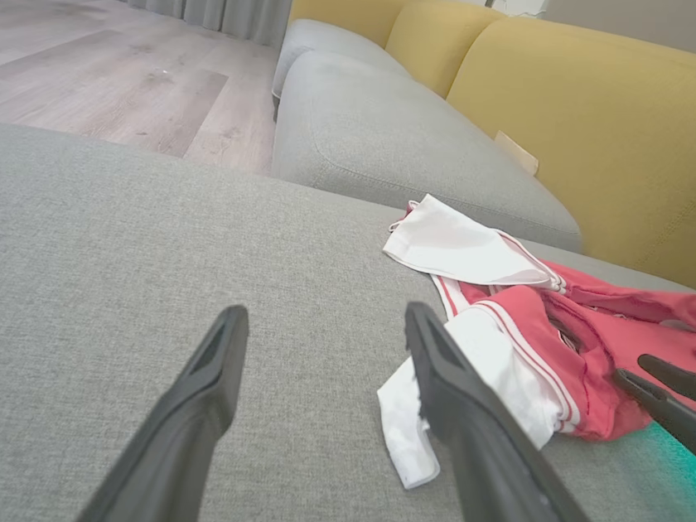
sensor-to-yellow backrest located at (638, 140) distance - 30.7 inches
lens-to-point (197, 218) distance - 12.0 inches
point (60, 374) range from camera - 6.7 inches
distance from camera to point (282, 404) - 7.7 inches
